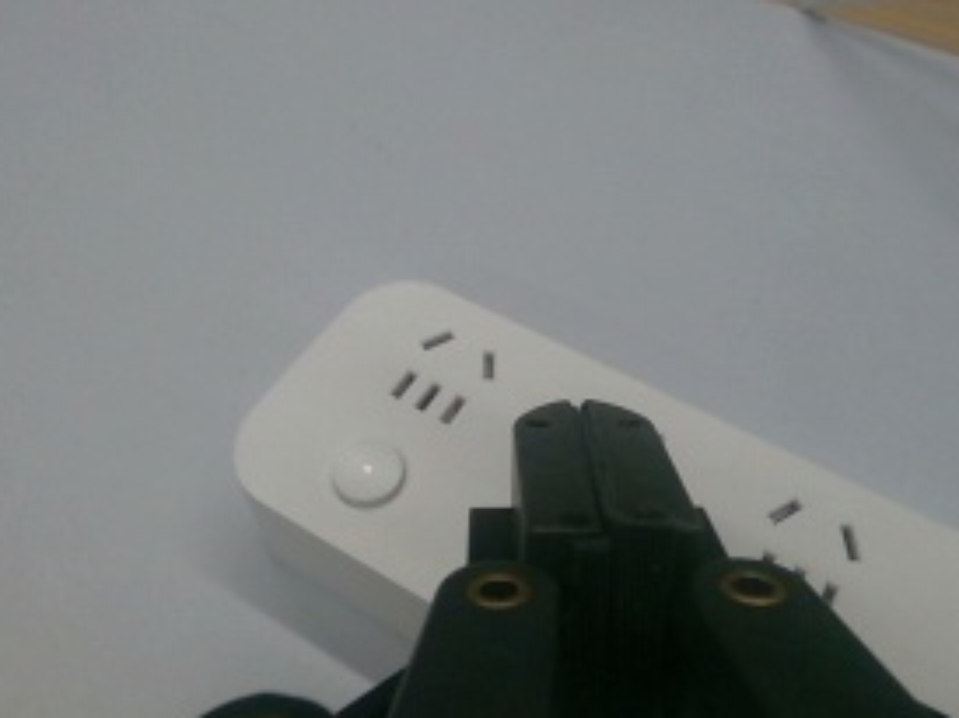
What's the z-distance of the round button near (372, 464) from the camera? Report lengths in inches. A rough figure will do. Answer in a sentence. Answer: The camera is separated from the round button near (372, 464) by 6 inches.
